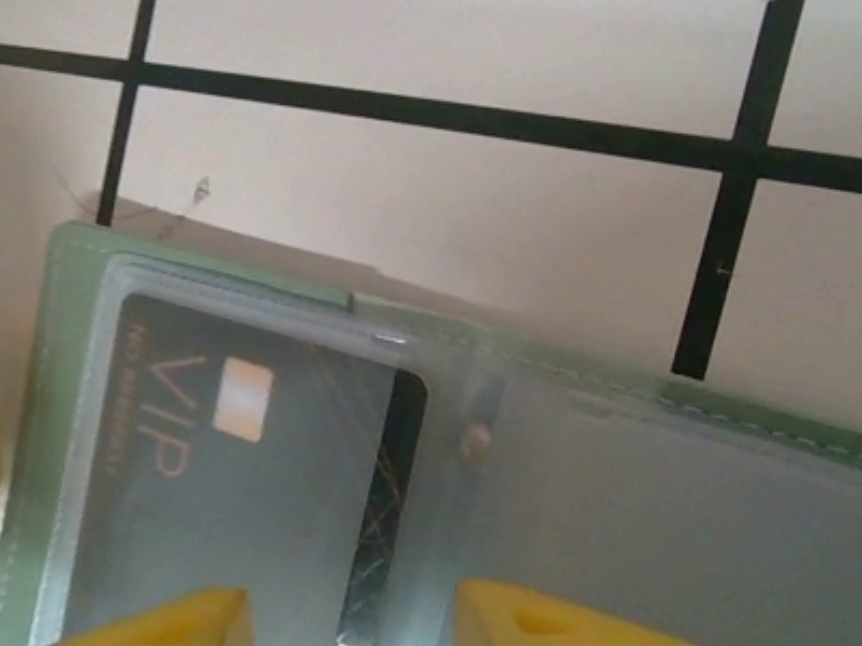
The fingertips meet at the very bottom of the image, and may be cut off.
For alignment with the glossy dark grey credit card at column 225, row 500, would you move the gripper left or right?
left
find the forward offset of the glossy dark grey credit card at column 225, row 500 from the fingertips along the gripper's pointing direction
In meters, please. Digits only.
0.040
